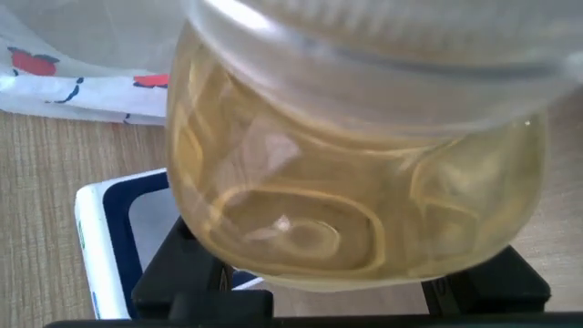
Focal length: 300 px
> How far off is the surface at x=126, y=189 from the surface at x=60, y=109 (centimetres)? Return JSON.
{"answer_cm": 9.7}
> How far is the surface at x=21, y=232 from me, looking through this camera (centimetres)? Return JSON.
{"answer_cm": 19.6}
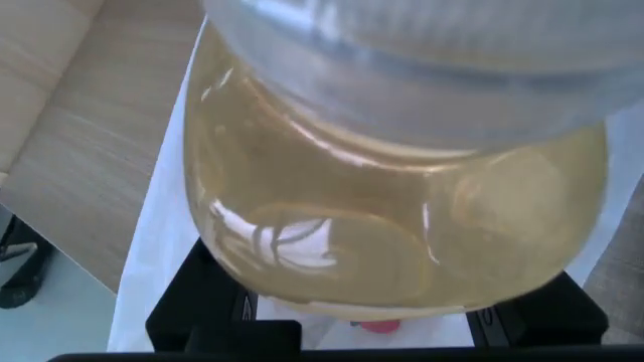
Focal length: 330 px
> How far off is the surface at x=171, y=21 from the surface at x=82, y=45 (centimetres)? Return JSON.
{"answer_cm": 14.5}
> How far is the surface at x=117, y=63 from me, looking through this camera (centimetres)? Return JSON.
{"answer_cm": 41.2}
